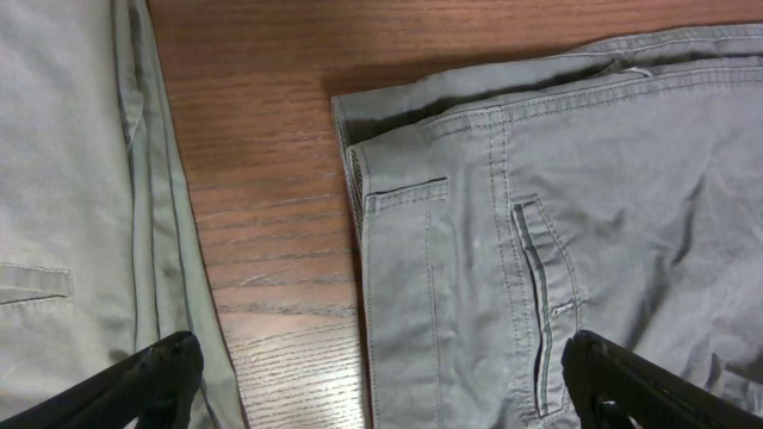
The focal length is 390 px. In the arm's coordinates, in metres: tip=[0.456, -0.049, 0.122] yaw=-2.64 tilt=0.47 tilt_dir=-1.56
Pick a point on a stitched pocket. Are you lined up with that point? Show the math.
Stitched pocket: pixel (30, 284)
Where the gripper would land: (330, 264)
Offset right in the picture: about -0.133 m
Offset up in the picture: about -0.002 m
Picture right, in the arm's axes = (cos(yaw), sin(yaw)) = (cos(-2.64), sin(-2.64)) = (-0.877, -0.481)
Picture up, in the arm's axes = (-sin(yaw), cos(yaw)) = (0.481, -0.877)
Move = offset right * picture right + offset up * picture up = -0.133 * (-0.877, -0.481) + (-0.002) * (0.481, -0.877) = (0.116, 0.066) m
New position = tip + move = (0.456, -0.049) + (0.116, 0.066) = (0.572, 0.017) m
Length of the move = sqrt(0.116^2 + 0.066^2) = 0.133 m
Lined up (within 0.02 m)? 0.133 >= 0.02, so no
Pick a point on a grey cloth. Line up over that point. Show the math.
Grey cloth: pixel (554, 173)
Where the gripper would land: (330, 264)
Offset right in the picture: about 0.127 m
Offset up in the picture: about 0.053 m
Picture right, in the arm's axes = (cos(yaw), sin(yaw)) = (cos(-2.64), sin(-2.64)) = (-0.877, -0.481)
Picture up, in the arm's axes = (-sin(yaw), cos(yaw)) = (0.481, -0.877)
Move = offset right * picture right + offset up * picture up = 0.127 * (-0.877, -0.481) + 0.053 * (0.481, -0.877) = (-0.086, -0.108) m
New position = tip + move = (0.456, -0.049) + (-0.086, -0.108) = (0.370, -0.157) m
Length of the move = sqrt((-0.086)^2 + (-0.108)^2) = 0.138 m
Already lined up (within 0.02 m)? 0.138 >= 0.02, so no
